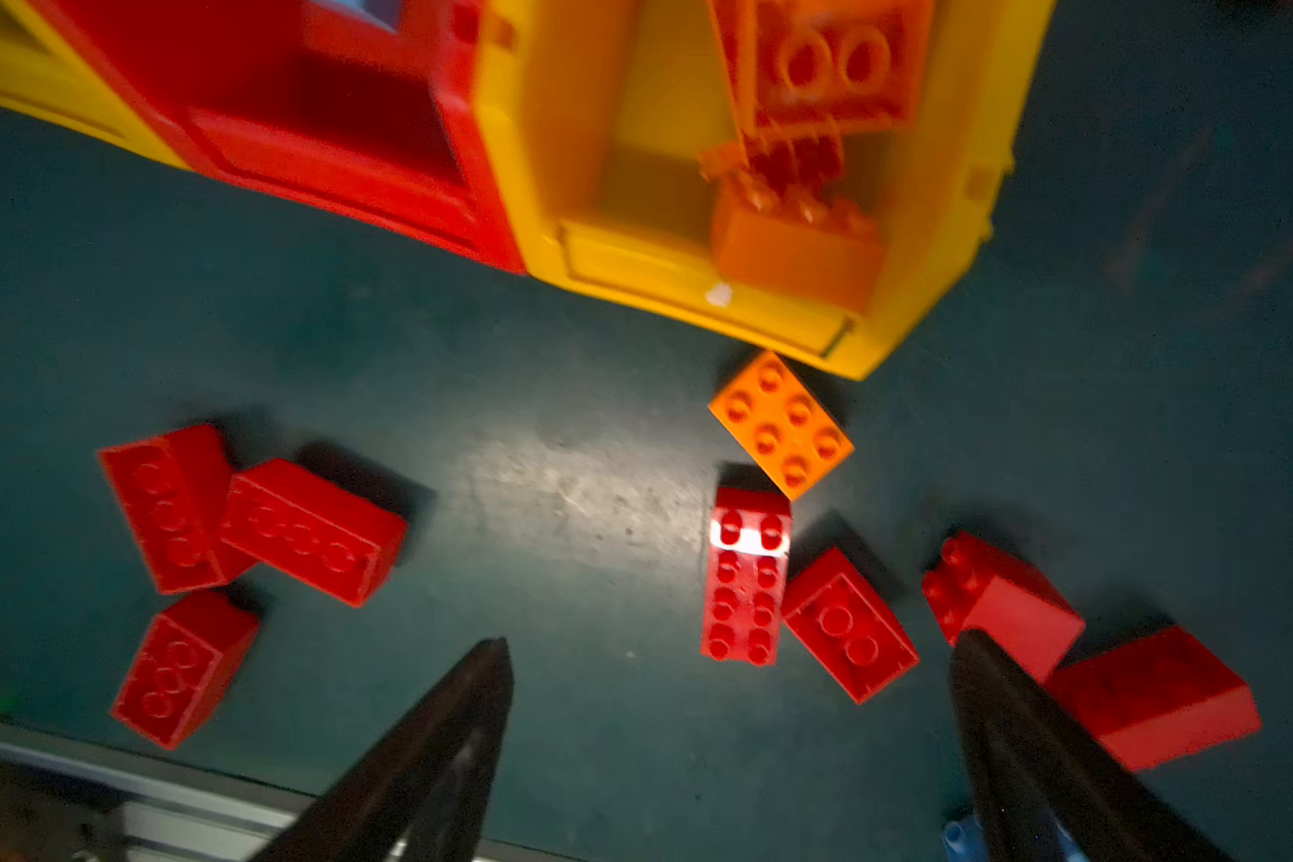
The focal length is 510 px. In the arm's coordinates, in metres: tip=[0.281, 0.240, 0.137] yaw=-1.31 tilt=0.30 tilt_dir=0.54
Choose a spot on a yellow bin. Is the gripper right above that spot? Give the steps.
Yellow bin: pixel (570, 21)
Spot straight below the gripper: (729, 448)
Gap right in the picture ≈ -0.041 m
Gap up in the picture ≈ 0.130 m
Picture right, in the arm's axes = (cos(yaw), sin(yaw)) = (cos(-1.31), sin(-1.31)) = (0.258, -0.966)
Picture up, in the arm's axes = (-sin(yaw), cos(yaw)) = (0.966, 0.258)
Move = gap right × picture right + gap up × picture up = -0.041 × (0.258, -0.966) + 0.130 × (0.966, 0.258) = (0.115, 0.073) m
Goal = tip + move = (0.281, 0.240) + (0.115, 0.073) = (0.396, 0.313) m
Length of the move = √(0.115² + 0.073²) = 0.136 m
Lined up (within 0.02 m)? 0.136 ≥ 0.02, so no
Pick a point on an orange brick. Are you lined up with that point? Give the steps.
Orange brick: pixel (777, 420)
Spot straight below the gripper: (729, 448)
Gap right in the picture ≈ 0.019 m
Gap up in the picture ≈ 0.017 m
Picture right, in the arm's axes = (cos(yaw), sin(yaw)) = (cos(-1.31), sin(-1.31)) = (0.258, -0.966)
Picture up, in the arm's axes = (-sin(yaw), cos(yaw)) = (0.966, 0.258)
Move = gap right × picture right + gap up × picture up = 0.019 × (0.258, -0.966) + 0.017 × (0.966, 0.258) = (0.021, -0.014) m
Goal = tip + move = (0.281, 0.240) + (0.021, -0.014) = (0.302, 0.226) m
Length of the move = √(0.021² + (-0.014)²) = 0.025 m
Lined up (within 0.02 m)? 0.025 ≥ 0.02, so no
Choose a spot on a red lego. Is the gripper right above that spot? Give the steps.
Red lego: pixel (204, 630)
Spot straight below the gripper: (729, 448)
Gap right in the picture ≈ -0.238 m
Gap up in the picture ≈ -0.080 m
Picture right, in the arm's axes = (cos(yaw), sin(yaw)) = (cos(-1.31), sin(-1.31)) = (0.258, -0.966)
Picture up, in the arm's axes = (-sin(yaw), cos(yaw)) = (0.966, 0.258)
Move = gap right × picture right + gap up × picture up = -0.238 × (0.258, -0.966) + (-0.080) × (0.966, 0.258) = (-0.139, 0.209) m
Goal = tip + move = (0.281, 0.240) + (-0.139, 0.209) = (0.142, 0.449) m
Length of the move = √((-0.139)² + 0.209²) = 0.251 m
Lined up (within 0.02 m)? 0.251 ≥ 0.02, so no
